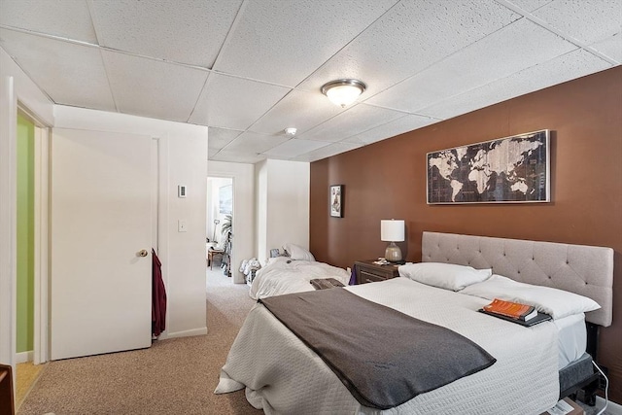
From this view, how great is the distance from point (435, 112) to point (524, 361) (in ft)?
6.93

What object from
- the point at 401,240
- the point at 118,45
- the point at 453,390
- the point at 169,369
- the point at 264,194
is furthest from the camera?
the point at 264,194

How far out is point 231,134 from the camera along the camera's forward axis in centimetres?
368

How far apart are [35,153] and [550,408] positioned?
13.6ft

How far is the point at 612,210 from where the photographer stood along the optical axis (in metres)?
1.96

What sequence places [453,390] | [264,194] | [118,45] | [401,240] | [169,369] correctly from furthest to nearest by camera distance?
[264,194], [401,240], [169,369], [118,45], [453,390]

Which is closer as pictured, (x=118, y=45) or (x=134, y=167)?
(x=118, y=45)

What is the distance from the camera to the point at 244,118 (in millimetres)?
3033

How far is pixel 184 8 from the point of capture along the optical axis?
142 centimetres

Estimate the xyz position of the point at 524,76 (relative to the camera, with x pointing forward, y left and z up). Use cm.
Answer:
(209, -148, 91)

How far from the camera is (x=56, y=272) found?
268cm

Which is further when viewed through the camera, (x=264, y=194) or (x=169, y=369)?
(x=264, y=194)

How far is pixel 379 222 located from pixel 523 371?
8.22 feet

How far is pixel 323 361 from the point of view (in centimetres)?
145

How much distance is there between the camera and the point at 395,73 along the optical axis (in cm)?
204

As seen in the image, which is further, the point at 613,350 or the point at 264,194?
the point at 264,194

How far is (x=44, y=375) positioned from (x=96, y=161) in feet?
5.97

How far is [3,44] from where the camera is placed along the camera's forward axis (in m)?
1.72

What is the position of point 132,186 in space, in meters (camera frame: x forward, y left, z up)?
(2.91, 1.71, 0.21)

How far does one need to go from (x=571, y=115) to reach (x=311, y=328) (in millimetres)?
2333

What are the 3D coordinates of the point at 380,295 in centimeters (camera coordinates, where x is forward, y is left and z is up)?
(233, -53, -68)

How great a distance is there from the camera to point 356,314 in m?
1.92

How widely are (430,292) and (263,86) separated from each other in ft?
6.66
